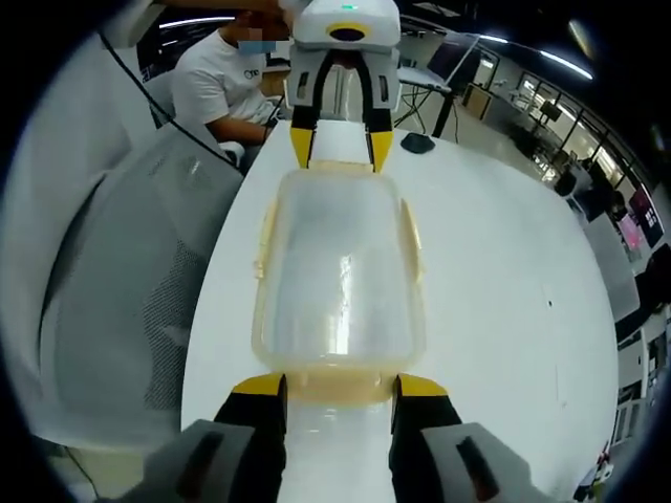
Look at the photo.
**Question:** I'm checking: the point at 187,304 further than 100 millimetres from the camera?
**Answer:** Yes.

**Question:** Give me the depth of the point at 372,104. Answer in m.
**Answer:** 0.154 metres.

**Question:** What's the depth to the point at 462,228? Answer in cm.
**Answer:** 33.0 centimetres.

